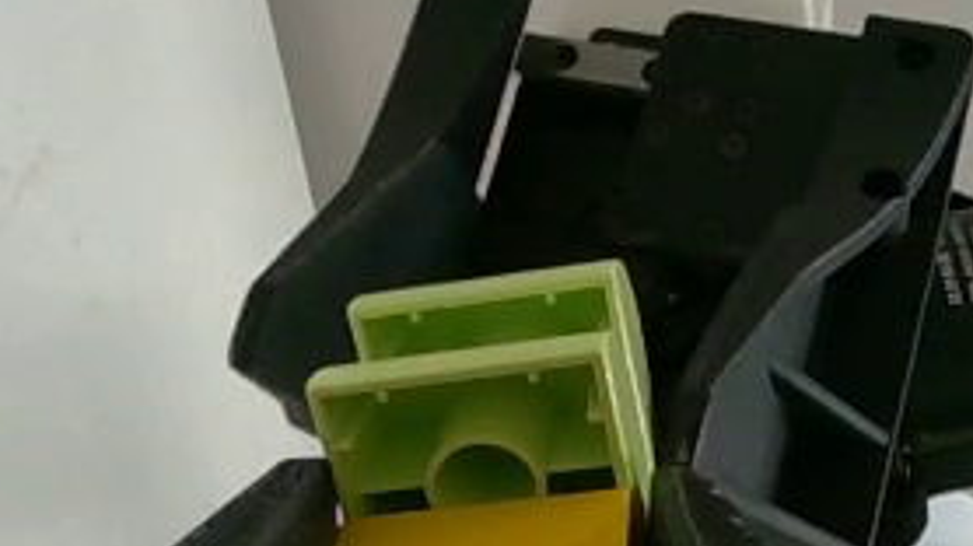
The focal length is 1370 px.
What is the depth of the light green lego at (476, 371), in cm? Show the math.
True size ≈ 2.4 cm
Edges: (470, 281), (486, 497)
Size in pixels = sqrt((486 - 470)^2 + (497 - 281)^2) = 217 px
Distance from the camera = focal length * true size / size in pixels = 1370 * 2.4 / 217 = 15.2 cm
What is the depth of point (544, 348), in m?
0.143
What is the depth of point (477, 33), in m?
0.265
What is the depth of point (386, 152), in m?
0.239
